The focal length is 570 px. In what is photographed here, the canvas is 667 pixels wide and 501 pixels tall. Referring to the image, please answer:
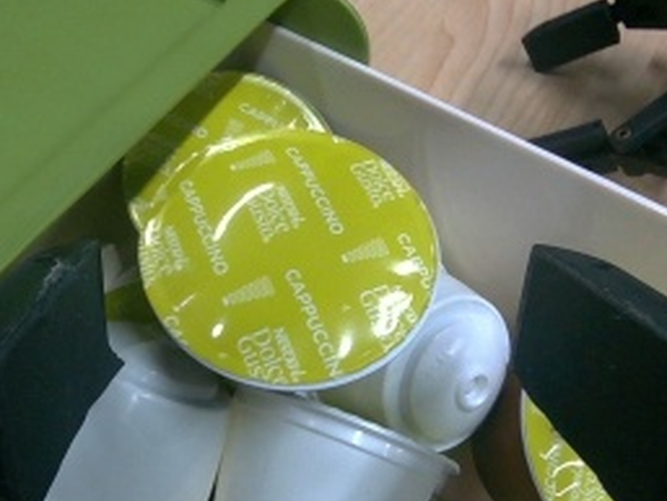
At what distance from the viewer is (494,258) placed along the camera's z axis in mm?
147

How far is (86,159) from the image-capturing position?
91mm

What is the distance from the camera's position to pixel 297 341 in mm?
93

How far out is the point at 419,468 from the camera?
0.108m

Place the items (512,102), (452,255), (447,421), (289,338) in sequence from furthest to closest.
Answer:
(512,102), (452,255), (447,421), (289,338)

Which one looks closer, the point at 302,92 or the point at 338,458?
the point at 338,458

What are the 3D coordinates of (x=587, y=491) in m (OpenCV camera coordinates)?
(0.052, 0.050, 0.122)

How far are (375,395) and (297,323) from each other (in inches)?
1.36

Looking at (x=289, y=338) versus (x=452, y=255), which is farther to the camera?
(x=452, y=255)

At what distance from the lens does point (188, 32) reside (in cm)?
11.4

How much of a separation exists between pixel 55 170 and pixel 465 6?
1.035 feet

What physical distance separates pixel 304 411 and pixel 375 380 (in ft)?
0.069

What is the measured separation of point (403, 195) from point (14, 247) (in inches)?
2.54

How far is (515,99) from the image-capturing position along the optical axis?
0.307 m

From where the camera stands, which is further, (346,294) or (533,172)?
(533,172)

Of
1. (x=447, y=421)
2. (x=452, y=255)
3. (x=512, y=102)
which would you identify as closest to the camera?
(x=447, y=421)

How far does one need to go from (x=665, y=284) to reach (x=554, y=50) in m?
0.221

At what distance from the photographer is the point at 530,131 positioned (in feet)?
0.968

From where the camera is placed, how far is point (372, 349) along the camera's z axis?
0.094 metres

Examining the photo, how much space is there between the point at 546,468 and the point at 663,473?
0.054m

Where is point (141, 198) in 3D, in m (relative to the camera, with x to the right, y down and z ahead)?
(-0.045, -0.012, 0.127)

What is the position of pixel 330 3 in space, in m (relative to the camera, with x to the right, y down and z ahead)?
(-0.001, -0.053, 0.123)

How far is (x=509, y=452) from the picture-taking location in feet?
0.418
